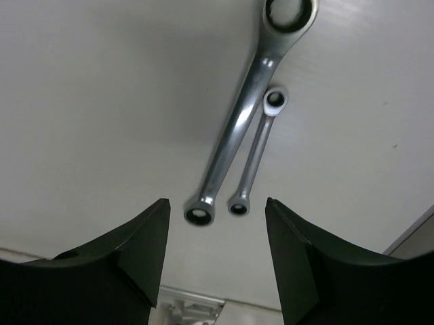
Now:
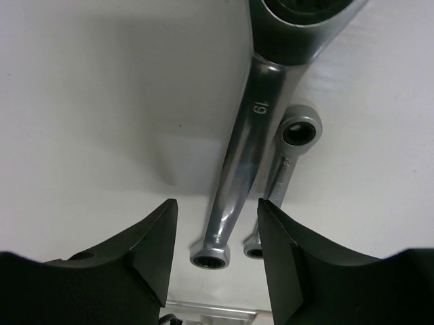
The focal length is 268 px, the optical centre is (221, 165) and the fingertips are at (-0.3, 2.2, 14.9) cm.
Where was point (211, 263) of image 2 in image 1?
[199, 218]
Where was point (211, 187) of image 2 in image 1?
[213, 142]
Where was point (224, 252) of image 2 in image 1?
[213, 206]
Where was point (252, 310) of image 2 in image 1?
[221, 298]
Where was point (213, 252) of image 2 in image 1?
[204, 204]
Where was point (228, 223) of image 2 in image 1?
[219, 180]
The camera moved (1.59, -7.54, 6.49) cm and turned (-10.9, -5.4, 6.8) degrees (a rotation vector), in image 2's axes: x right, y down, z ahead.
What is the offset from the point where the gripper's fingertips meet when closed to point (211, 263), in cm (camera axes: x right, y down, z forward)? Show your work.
In image 1: (199, 218)
Lens distortion: small
Corrected for the turn = (199, 218) rotated by (10.9, 5.4, -6.8) degrees = (228, 167)
Shift in y = 167 - 263 = -96 px
Pixels from centre = 167 - 165 = 2 px
Depth = (focal length * move down - pixels from centre * move ahead) / shift = (268 * (-7.54) - 2 * 6.49) / (-96) = (-2020.72 - 12.98) / (-96) = -2033.7 / (-96) = 21.2 cm
Right of the camera = (x - centre x) * depth / focal length = (211 - 221) * 21.2 / 268 = -0.8 cm
Down from the camera = (y - centre y) * depth / focal length = (263 - 165) * 21.2 / 268 = 7.8 cm
From the fingertips = (right, down, depth) - fingertips = (-0.8, 7.8, 21.2) - (-0.3, 2.2, 14.9) = (-0.5, 5.6, 6.3) cm
Between the fingers? no
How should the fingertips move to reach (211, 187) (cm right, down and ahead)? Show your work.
In image 1: (213, 142)
Lens distortion: small
Corrected for the turn = (213, 142) rotated by (10.9, 5.4, -6.8) degrees = (233, 89)
Shift in y = 89 - 187 = -98 px
Pixels from centre = 89 - 165 = -76 px
Depth = (focal length * move down - pixels from centre * move ahead) / shift = (268 * (-7.54) - (-76) * 6.49) / (-98) = (-2020.72 - (-493.24)) / (-98) = -1527.48 / (-98) = 15.6 cm
Right of the camera = (x - centre x) * depth / focal length = (211 - 221) * 15.6 / 268 = -0.6 cm
Down from the camera = (y - centre y) * depth / focal length = (187 - 165) * 15.6 / 268 = 1.3 cm
From the fingertips = (right, down, depth) - fingertips = (-0.6, 1.3, 15.6) - (-0.3, 2.2, 14.9) = (-0.3, -0.9, 0.7) cm
Between the fingers? maybe
